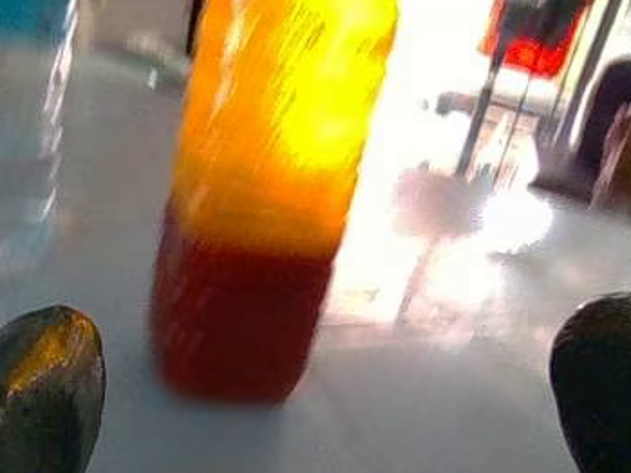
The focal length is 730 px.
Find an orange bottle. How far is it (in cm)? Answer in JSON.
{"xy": [279, 129], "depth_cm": 20.7}
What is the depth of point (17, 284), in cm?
30.0
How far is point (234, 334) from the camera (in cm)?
23.2
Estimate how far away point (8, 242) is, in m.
0.287
